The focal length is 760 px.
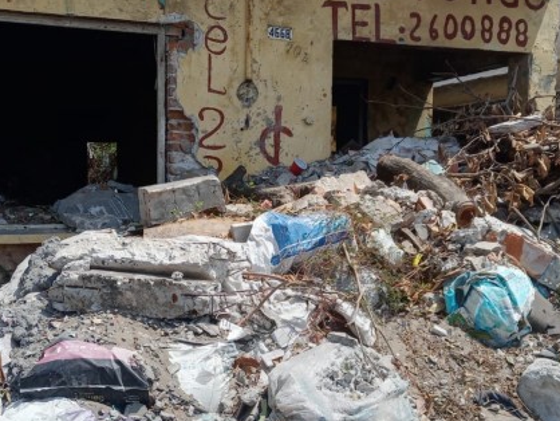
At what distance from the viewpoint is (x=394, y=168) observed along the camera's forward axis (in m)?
6.19

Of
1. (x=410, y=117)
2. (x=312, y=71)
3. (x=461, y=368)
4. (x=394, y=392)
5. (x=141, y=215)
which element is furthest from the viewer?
(x=410, y=117)

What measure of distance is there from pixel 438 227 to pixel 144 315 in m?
2.23

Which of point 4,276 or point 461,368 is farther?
point 4,276

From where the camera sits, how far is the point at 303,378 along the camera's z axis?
11.5ft

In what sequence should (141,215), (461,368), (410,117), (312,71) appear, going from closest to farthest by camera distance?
(461,368) → (141,215) → (312,71) → (410,117)

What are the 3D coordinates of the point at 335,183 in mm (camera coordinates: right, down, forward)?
(439, -212, 6012)

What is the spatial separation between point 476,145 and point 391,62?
3721 millimetres

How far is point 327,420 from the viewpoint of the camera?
11.0 ft

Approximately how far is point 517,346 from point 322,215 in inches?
60.9

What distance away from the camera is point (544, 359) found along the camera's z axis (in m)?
4.39

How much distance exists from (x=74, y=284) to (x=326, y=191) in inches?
86.8

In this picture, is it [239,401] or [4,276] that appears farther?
[4,276]

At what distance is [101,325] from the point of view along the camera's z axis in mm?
4162

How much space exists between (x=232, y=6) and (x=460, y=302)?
125 inches

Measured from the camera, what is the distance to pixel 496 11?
755 centimetres

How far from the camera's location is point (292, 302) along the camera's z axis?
15.0 ft

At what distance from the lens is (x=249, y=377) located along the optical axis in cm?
400

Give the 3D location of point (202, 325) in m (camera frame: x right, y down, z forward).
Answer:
(-0.44, 0.65, 4.31)

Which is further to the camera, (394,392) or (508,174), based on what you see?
(508,174)

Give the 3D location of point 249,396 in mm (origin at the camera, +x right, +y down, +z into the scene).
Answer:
(-153, 944, 3823)

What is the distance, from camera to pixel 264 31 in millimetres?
6550

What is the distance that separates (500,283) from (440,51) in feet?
15.7
